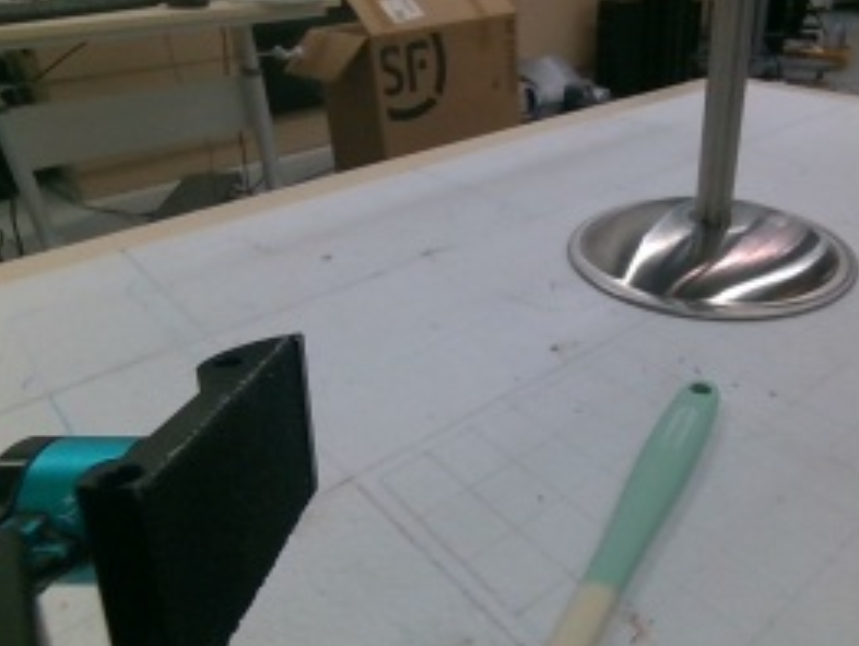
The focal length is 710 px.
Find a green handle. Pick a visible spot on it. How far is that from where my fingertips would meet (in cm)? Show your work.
Where the fingertips would meet: pixel (588, 385), depth ≈ 11.4 cm
Green handle: pixel (663, 460), depth ≈ 23.7 cm
Forward = object depth − fingertip depth = 23.7 − 11.4 = 12.3 cm
Right of the fingertips ≈ 3.6 cm
Down from the fingertips ≈ 3.3 cm
Total distance = √(forward² + right² + down²) = √(12.3² + 3.6² + 3.3²) = 13.2 cm
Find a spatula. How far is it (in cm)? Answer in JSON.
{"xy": [621, 549], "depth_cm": 20.9}
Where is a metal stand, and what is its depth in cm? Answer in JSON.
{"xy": [709, 257], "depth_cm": 35.8}
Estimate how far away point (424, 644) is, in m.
0.18
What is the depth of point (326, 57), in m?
1.84
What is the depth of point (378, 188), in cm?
48.1
